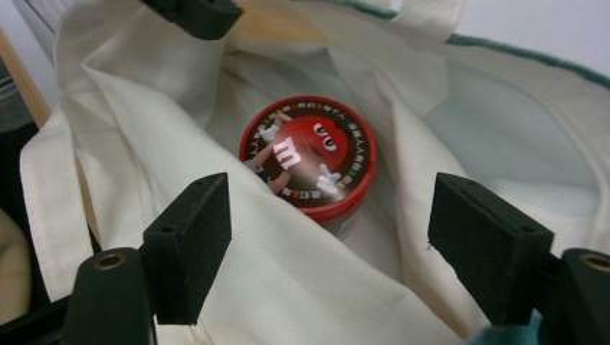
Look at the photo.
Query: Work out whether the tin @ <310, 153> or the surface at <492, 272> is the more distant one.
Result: Of the tin @ <310, 153> and the surface at <492, 272>, the more distant from the viewpoint is the tin @ <310, 153>.
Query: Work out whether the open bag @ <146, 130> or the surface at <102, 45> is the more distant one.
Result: Of the open bag @ <146, 130> and the surface at <102, 45>, the more distant from the viewpoint is the surface at <102, 45>.
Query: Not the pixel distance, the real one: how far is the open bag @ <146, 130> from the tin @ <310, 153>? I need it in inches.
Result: The actual distance between the open bag @ <146, 130> and the tin @ <310, 153> is close to 3.2 inches.
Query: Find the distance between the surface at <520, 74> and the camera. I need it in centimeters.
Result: The surface at <520, 74> appears at a camera distance of 26.1 centimeters.
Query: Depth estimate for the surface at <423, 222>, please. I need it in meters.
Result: The range from the camera to the surface at <423, 222> is 0.145 meters.
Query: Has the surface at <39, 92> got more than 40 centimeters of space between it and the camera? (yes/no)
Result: no
